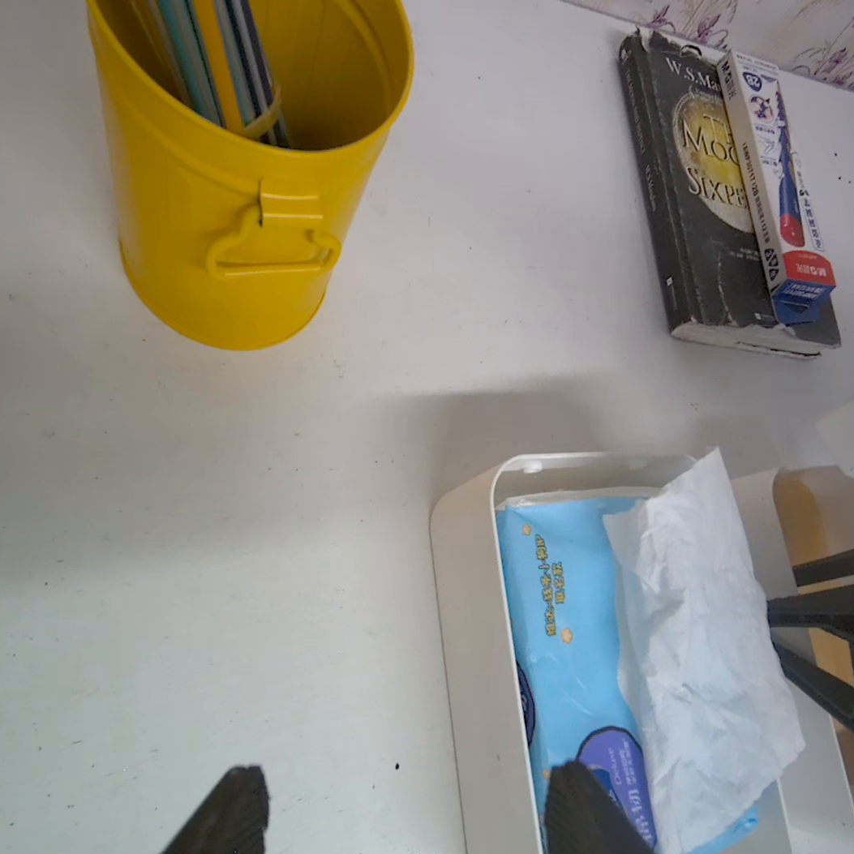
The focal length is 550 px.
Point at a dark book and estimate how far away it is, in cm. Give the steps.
Location: (688, 160)
Endpoints: (620, 48), (765, 351)
Size in the image = sqrt((765 - 620)^2 + (351 - 48)^2) = 336 px
Real size ≈ 23.0 cm
Distance = focal length * real size / size in the image = 550 * 23.0 / 336 = 37.6 cm
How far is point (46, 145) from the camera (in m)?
0.23
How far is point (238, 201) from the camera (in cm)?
15.9
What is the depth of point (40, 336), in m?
0.22
